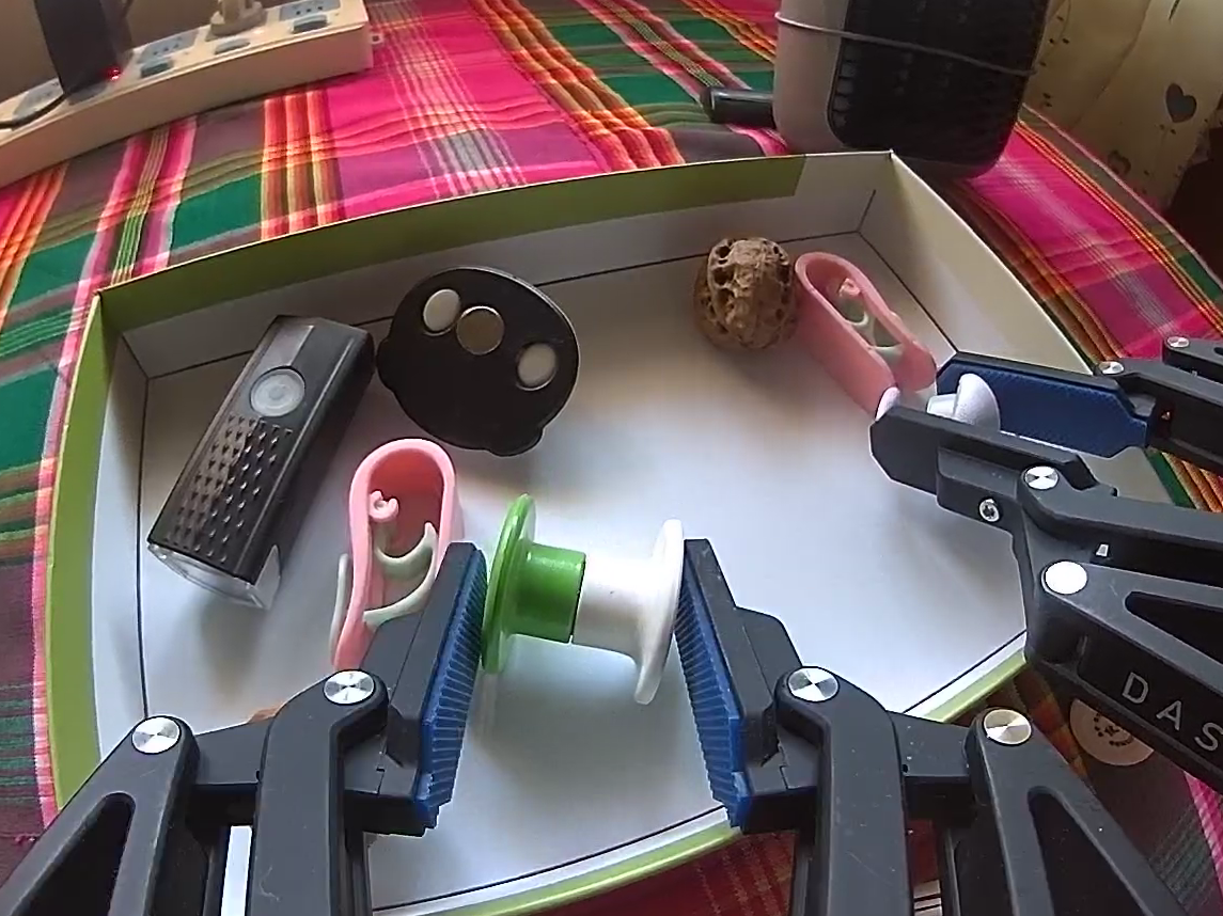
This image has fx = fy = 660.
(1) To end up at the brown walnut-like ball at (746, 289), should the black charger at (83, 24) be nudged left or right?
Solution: Right
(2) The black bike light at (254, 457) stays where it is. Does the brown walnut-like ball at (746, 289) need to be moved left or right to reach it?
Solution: Left
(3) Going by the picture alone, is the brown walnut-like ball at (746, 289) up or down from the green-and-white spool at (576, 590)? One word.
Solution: Up
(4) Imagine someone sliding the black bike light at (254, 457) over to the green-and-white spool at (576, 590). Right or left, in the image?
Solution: Right
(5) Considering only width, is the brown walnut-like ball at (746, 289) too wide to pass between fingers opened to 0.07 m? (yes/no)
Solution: No
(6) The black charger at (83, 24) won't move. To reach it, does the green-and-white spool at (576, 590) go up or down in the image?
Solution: Up
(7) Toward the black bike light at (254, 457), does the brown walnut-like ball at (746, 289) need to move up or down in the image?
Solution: Down
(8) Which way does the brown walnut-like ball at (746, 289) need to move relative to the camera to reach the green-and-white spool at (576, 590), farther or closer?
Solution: Closer
